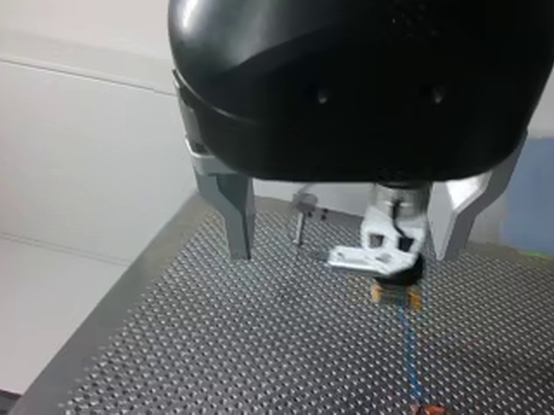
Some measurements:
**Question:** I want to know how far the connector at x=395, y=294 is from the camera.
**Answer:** Its depth is about 73.5 centimeters.

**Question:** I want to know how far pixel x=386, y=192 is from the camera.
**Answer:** Its depth is about 61.6 centimeters.

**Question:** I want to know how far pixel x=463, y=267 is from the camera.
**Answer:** Its depth is about 99.4 centimeters.

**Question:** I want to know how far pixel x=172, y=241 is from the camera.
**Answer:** Its depth is about 96.3 centimeters.

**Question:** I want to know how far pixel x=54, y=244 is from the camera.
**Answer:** Its depth is about 199.5 centimeters.

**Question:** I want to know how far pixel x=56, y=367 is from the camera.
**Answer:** Its depth is about 68.8 centimeters.

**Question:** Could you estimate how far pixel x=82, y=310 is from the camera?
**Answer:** About 174.1 centimeters.

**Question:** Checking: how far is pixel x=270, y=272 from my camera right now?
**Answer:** Maybe 91.4 centimeters.

